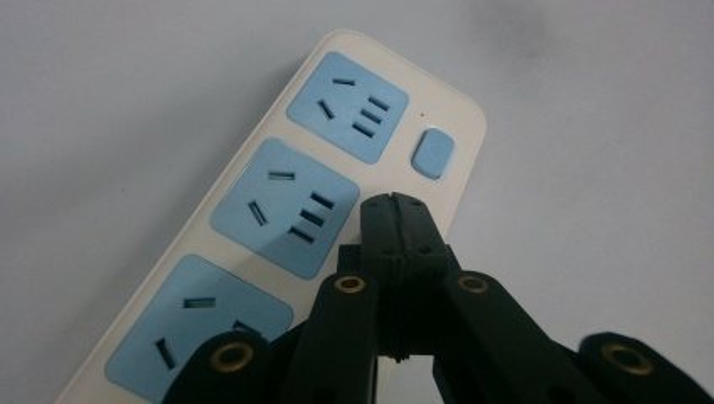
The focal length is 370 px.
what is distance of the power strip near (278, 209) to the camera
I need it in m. Its depth is about 0.108 meters.
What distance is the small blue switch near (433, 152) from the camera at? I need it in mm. It's roughly 126 millimeters from the lens.
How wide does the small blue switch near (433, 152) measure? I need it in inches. Best guess: 0.5 inches.
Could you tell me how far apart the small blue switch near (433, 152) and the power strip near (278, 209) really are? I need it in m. ~0.056 meters
